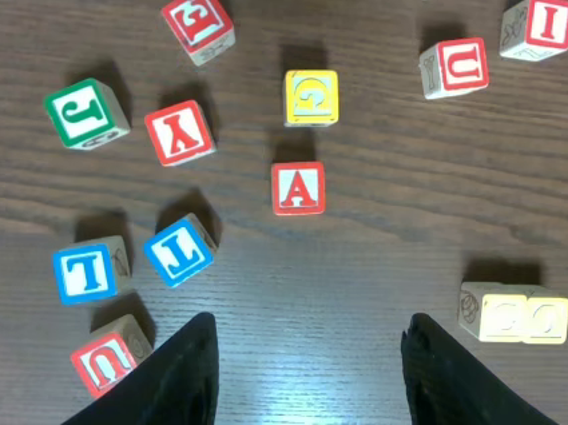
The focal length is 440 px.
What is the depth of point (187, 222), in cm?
24.6
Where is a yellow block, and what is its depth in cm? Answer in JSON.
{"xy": [312, 99], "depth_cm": 25.1}
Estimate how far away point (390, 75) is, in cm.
28.7
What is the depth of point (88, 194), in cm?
26.8
